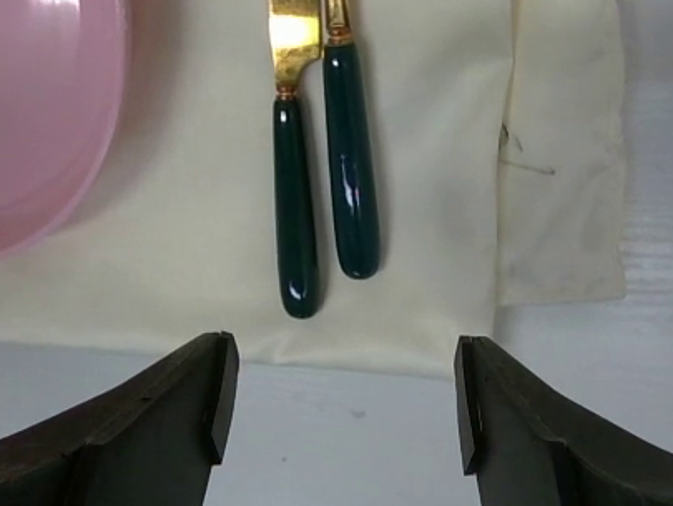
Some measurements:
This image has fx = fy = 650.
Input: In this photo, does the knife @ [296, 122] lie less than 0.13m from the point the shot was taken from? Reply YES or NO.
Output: NO
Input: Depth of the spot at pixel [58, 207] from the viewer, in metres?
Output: 0.242m
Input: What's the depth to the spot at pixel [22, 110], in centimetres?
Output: 24.4cm
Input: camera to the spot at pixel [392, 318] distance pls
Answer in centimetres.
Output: 25.0cm
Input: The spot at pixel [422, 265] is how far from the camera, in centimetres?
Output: 23.8cm
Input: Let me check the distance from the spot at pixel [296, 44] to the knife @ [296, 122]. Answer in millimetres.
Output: 25mm
